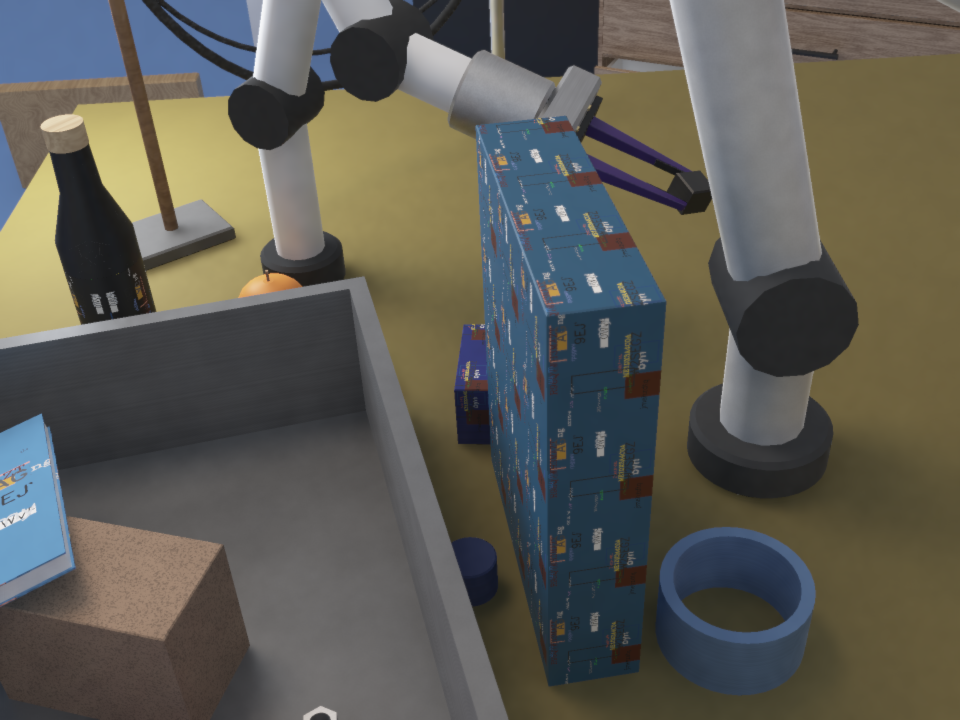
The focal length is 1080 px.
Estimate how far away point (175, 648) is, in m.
0.59
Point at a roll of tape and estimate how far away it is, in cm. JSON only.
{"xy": [746, 572], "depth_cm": 70.2}
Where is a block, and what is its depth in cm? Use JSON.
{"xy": [691, 191], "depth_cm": 81.6}
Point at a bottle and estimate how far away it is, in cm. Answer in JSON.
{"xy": [93, 231], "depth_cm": 82.1}
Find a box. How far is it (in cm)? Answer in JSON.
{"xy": [569, 392], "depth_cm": 52.3}
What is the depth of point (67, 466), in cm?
83.1
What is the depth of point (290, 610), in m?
0.71
